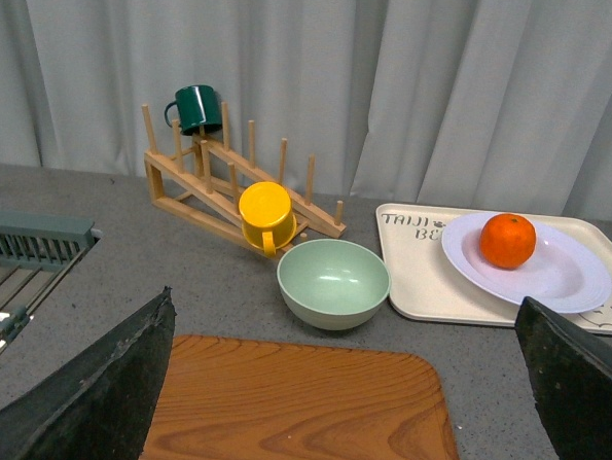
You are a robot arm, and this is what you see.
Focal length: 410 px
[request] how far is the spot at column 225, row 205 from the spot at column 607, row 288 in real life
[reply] 0.545 m.
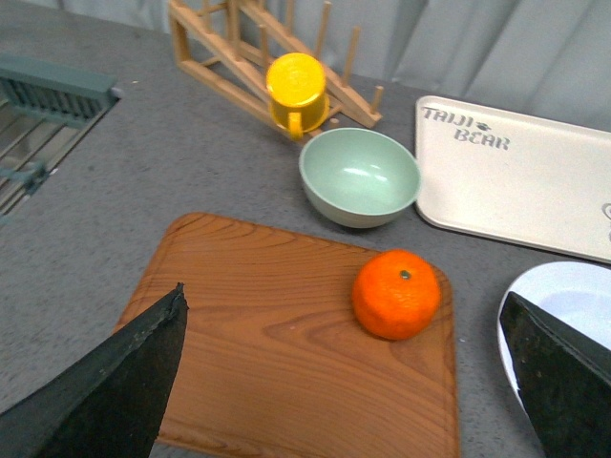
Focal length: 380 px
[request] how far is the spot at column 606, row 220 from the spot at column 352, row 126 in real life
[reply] 0.363 m.
